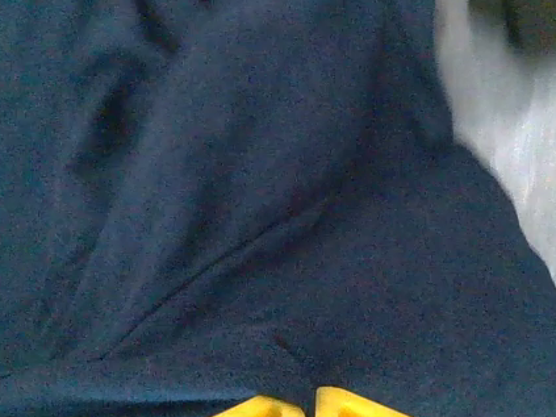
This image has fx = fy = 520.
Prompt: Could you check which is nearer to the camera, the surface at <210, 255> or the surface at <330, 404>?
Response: the surface at <330, 404>

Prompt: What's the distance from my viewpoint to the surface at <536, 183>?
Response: 209 millimetres

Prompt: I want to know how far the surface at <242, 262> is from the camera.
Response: 196 millimetres

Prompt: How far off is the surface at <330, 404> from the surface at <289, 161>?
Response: 129 millimetres

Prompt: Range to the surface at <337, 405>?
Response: 81 millimetres

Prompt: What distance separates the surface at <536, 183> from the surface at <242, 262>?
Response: 127 millimetres

